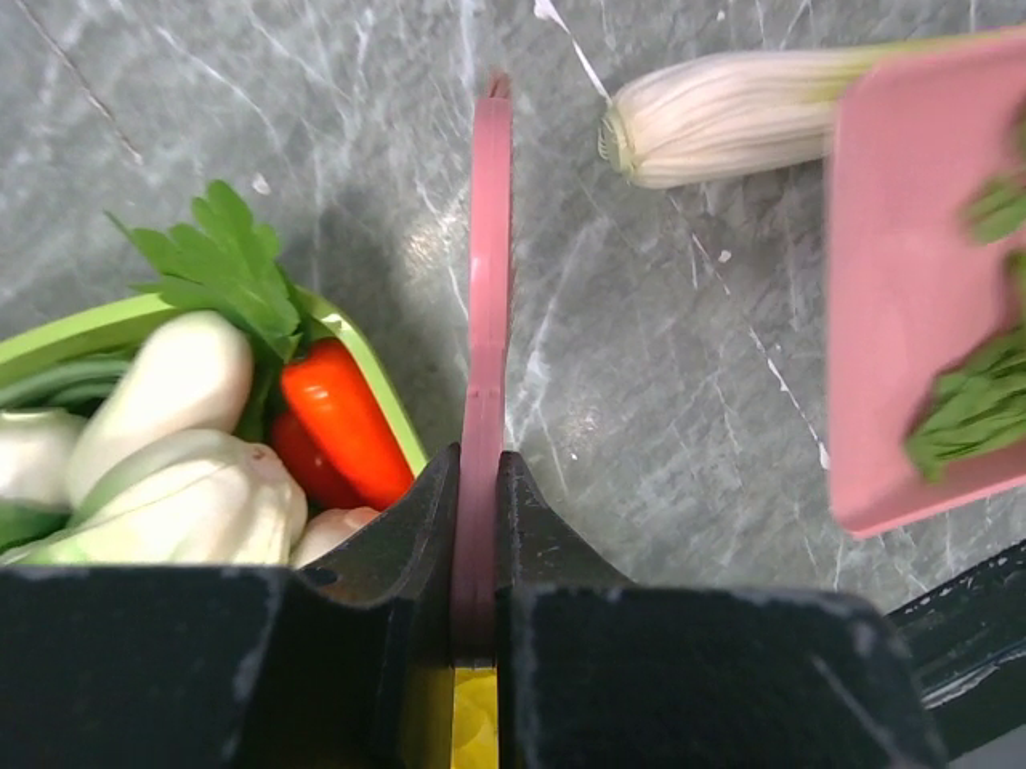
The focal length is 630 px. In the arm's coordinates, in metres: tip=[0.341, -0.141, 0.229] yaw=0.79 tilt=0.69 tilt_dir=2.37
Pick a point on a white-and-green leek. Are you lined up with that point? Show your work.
White-and-green leek: pixel (723, 111)
Where the gripper would land, going straight down: (505, 348)
Gap right in the image ~ 0.103 m
Gap up in the image ~ 0.119 m
Image right, in the arm's axes = (cos(yaw), sin(yaw)) = (cos(0.79), sin(0.79)) = (0.704, 0.710)
Image up, in the arm's axes = (-sin(yaw), cos(yaw)) = (-0.710, 0.704)
Move = gap right * image right + gap up * image up = 0.103 * (0.704, 0.710) + 0.119 * (-0.710, 0.704) = (-0.012, 0.157) m
Target = tip + move = (0.341, -0.141) + (-0.012, 0.157) = (0.329, 0.016) m
Length of the move = sqrt((-0.012)**2 + 0.157**2) = 0.157 m
Lined up (within 0.02 m)? 0.157 >= 0.02, so no
